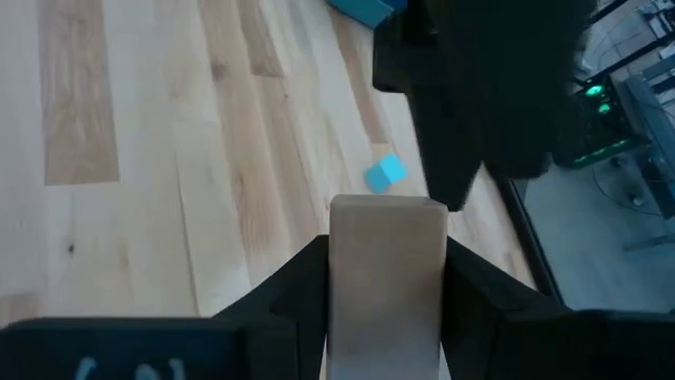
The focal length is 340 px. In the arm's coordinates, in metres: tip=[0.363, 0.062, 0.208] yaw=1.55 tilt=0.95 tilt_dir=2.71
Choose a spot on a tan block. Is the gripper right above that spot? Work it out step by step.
Tan block: pixel (387, 276)
Spot straight below the gripper: (374, 251)
Gap right in the picture ≈ -0.009 m, ignoring height (the point only appears right of the landing spot because of the viewpoint)
Gap up in the picture ≈ -0.012 m
Picture right, in the arm's axes = (cos(yaw), sin(yaw)) = (cos(1.55), sin(1.55)) = (0.021, 1.000)
Picture up, in the arm's axes = (-sin(yaw), cos(yaw)) = (-1.000, 0.021)
Move = gap right × picture right + gap up × picture up = -0.009 × (0.021, 1.000) + (-0.012) × (-1.000, 0.021) = (0.012, -0.009) m
Target = tip + move = (0.363, 0.062) + (0.012, -0.009) = (0.375, 0.053) m
Distance to move = √(0.012² + (-0.009)²) = 0.015 m
Lined up (within 0.02 m)? 0.015 < 0.02, so yes
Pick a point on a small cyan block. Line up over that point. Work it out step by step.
Small cyan block: pixel (387, 174)
Spot straight below the gripper: (374, 251)
Gap right in the picture ≈ 0.147 m
Gap up in the picture ≈ 0.162 m
Picture right, in the arm's axes = (cos(yaw), sin(yaw)) = (cos(1.55), sin(1.55)) = (0.021, 1.000)
Picture up, in the arm's axes = (-sin(yaw), cos(yaw)) = (-1.000, 0.021)
Move = gap right × picture right + gap up × picture up = 0.147 × (0.021, 1.000) + 0.162 × (-1.000, 0.021) = (-0.159, 0.150) m
Target = tip + move = (0.363, 0.062) + (-0.159, 0.150) = (0.204, 0.212) m
Distance to move = √((-0.159)² + 0.150²) = 0.219 m
Lined up already (within 0.02 m)? 0.219 ≥ 0.02, so no
